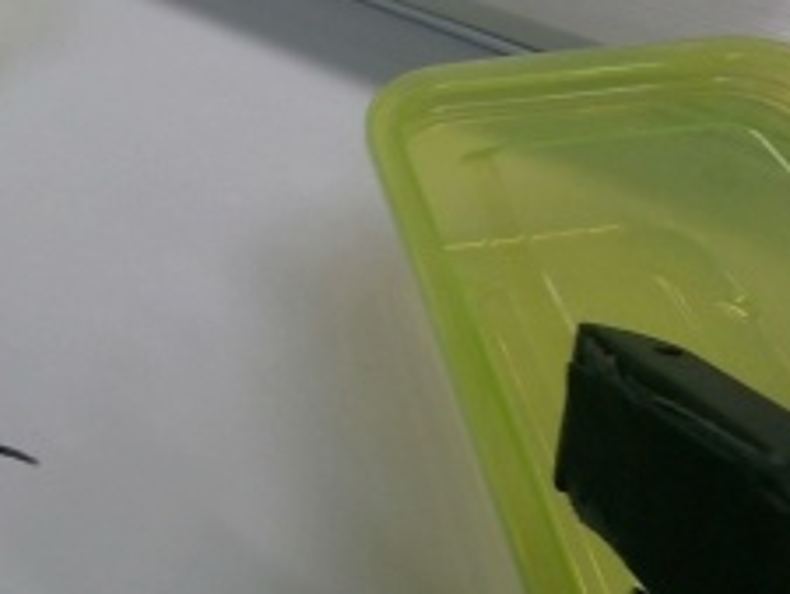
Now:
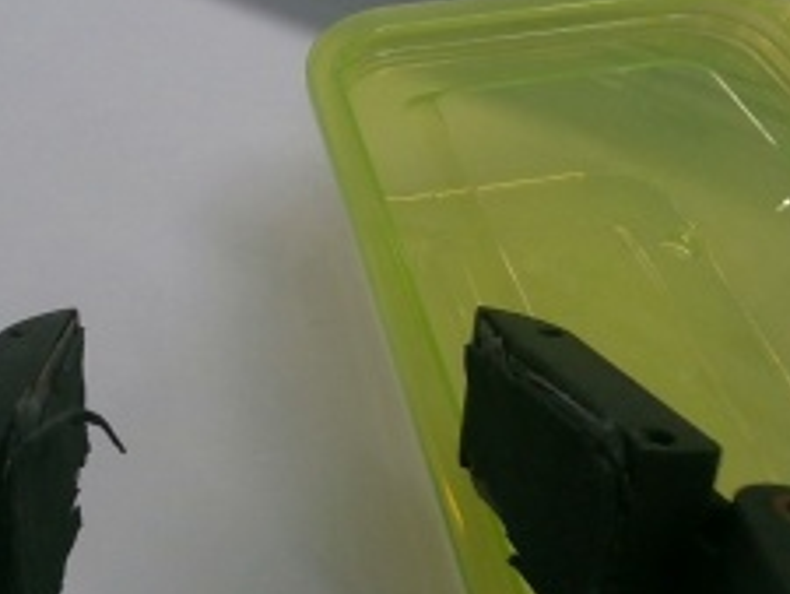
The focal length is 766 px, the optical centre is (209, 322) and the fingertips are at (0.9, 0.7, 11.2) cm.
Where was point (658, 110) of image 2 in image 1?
[698, 167]
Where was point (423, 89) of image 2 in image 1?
[478, 145]
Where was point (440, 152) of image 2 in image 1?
[494, 205]
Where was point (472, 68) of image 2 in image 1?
[524, 125]
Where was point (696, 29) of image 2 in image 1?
[742, 92]
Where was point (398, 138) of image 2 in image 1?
[455, 191]
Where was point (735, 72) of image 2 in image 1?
[779, 133]
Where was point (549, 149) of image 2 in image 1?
[593, 202]
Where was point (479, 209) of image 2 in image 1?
[530, 258]
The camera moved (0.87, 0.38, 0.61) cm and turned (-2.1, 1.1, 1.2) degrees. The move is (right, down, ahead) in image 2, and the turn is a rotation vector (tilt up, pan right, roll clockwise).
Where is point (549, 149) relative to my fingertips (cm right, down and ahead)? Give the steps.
In image 1: (593, 202)
Lens distortion: small, but there's too little parallax to triangulate reliably
Estimated depth ~ 20.6 cm
Right of the camera = (x - centre x) * depth / focal length = (549 - 209) * 20.6 / 766 = 9.1 cm
Down from the camera = (y - centre y) * depth / focal length = (149 - 322) * 20.6 / 766 = -4.7 cm
Offset = (right, down, depth) - fingertips = (9.1, -4.7, 20.6) - (0.9, 0.7, 11.2) = (8.2, -5.4, 9.4) cm
Is that point where the fingertips would close? no
